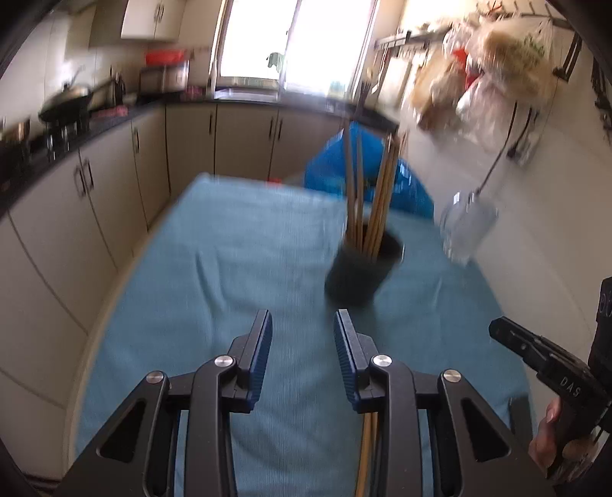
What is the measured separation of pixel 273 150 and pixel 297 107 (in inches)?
11.99

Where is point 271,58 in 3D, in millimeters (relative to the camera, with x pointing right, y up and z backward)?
(-217, 1320, -1144)

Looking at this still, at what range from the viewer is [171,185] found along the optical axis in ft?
4.747

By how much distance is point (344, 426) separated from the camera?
20.0cm

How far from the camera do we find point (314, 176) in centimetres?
67.3

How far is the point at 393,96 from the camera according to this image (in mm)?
1172

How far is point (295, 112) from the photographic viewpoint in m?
1.152

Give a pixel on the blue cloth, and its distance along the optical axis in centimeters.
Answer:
(248, 249), 35.9 centimeters

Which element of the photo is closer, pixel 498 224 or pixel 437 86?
pixel 498 224

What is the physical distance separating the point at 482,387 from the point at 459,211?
382 millimetres

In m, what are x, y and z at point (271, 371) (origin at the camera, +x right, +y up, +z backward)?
(-0.035, -0.126, -0.233)

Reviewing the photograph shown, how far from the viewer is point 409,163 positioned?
1.051 meters

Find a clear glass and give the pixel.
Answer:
(464, 229)

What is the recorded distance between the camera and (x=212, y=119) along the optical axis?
1148 millimetres

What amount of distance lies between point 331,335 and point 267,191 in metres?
0.338

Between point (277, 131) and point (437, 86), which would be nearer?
point (437, 86)

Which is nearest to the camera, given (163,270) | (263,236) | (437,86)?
(163,270)

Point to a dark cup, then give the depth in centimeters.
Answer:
[361, 268], 26.0 centimeters

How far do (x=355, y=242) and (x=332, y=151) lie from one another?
48.8 cm

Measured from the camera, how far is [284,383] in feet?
0.743
